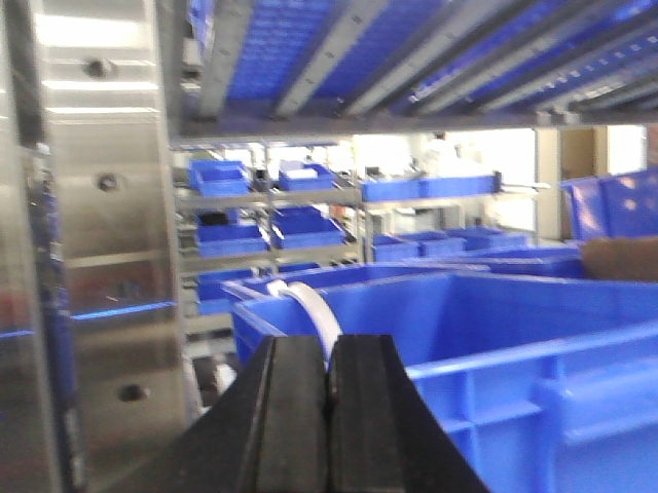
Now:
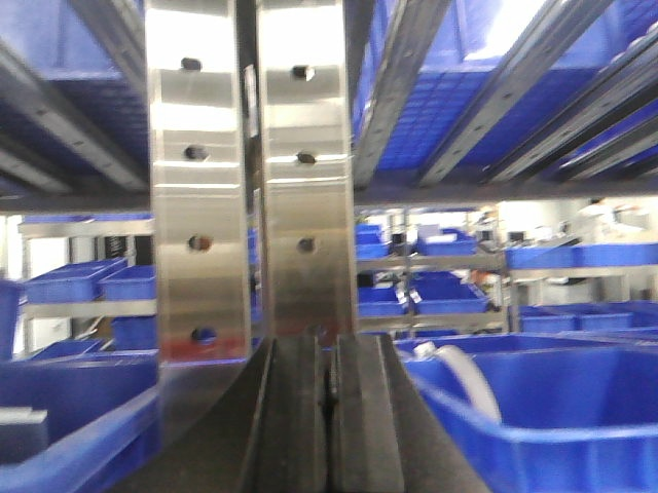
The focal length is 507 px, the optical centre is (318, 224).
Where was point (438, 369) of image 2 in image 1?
[291, 306]
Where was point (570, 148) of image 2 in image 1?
[416, 81]
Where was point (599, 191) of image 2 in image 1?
[444, 126]
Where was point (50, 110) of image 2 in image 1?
out of view
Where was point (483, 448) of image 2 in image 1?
hidden
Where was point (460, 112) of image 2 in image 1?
[312, 38]
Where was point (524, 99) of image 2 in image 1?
[375, 28]
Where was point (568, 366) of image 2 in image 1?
[410, 292]
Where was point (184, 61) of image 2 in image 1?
out of view
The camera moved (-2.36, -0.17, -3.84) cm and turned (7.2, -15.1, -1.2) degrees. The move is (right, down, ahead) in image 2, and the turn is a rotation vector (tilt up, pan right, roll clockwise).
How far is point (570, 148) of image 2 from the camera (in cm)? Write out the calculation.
Match in image 1: (416, 81)
Lens distortion: small
With the camera's turn undone = (416, 81) rotated by (-7.2, 15.1, 1.2) degrees = (563, 142)
Disparity in x = 563 - 570 = -7 px, too small to triangulate
Depth by eye ≈ 89.4 cm
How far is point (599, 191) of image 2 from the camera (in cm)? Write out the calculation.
Match in image 1: (444, 126)
Lens distortion: small
With the camera's turn undone = (444, 126) rotated by (-7.2, 15.1, 1.2) degrees = (598, 189)
Disparity in y = 189 - 191 = -2 px, too small to triangulate
Depth by eye ≈ 102.3 cm
